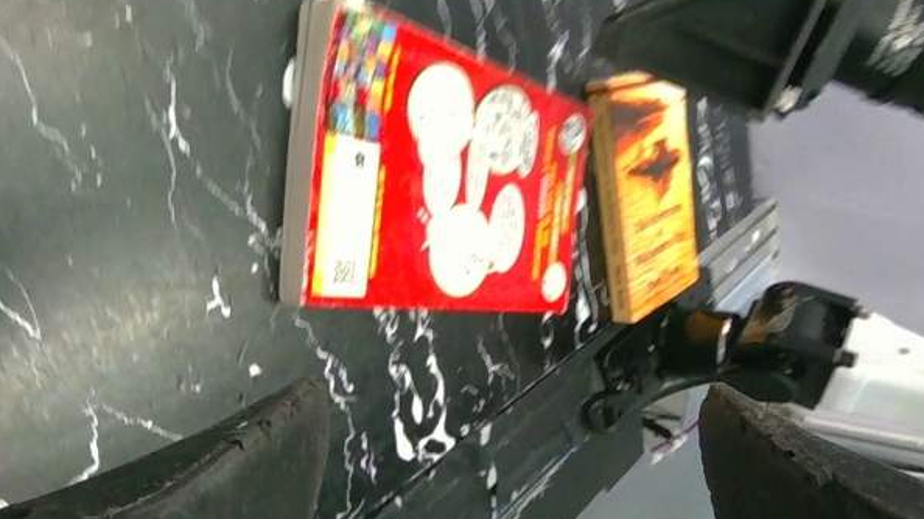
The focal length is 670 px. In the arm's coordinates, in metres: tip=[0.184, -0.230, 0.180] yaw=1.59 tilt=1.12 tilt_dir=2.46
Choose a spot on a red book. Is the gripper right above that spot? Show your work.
Red book: pixel (434, 163)
Spot straight below the gripper: (155, 323)
Offset right in the image ~ 0.126 m
Offset up in the image ~ 0.067 m
Image right, in the arm's axes = (cos(yaw), sin(yaw)) = (cos(1.59), sin(1.59)) = (-0.019, 1.000)
Image up, in the arm's axes = (-sin(yaw), cos(yaw)) = (-1.000, -0.019)
Move = offset right * image right + offset up * image up = 0.126 * (-0.019, 1.000) + 0.067 * (-1.000, -0.019) = (-0.069, 0.125) m
Goal = tip + move = (0.184, -0.230) + (-0.069, 0.125) = (0.115, -0.105) m
Length of the move = sqrt((-0.069)**2 + 0.125**2) = 0.143 m
Lined up (within 0.02 m)? 0.143 >= 0.02, so no
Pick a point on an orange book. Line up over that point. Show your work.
Orange book: pixel (637, 101)
Spot straight below the gripper: (155, 323)
Offset right in the image ~ 0.325 m
Offset up in the image ~ 0.126 m
Image right, in the arm's axes = (cos(yaw), sin(yaw)) = (cos(1.59), sin(1.59)) = (-0.019, 1.000)
Image up, in the arm's axes = (-sin(yaw), cos(yaw)) = (-1.000, -0.019)
Move = offset right * image right + offset up * image up = 0.325 * (-0.019, 1.000) + 0.126 * (-1.000, -0.019) = (-0.132, 0.323) m
Goal = tip + move = (0.184, -0.230) + (-0.132, 0.323) = (0.052, 0.093) m
Length of the move = sqrt((-0.132)**2 + 0.323**2) = 0.349 m
Lined up before moving (within 0.02 m)? 0.349 >= 0.02, so no
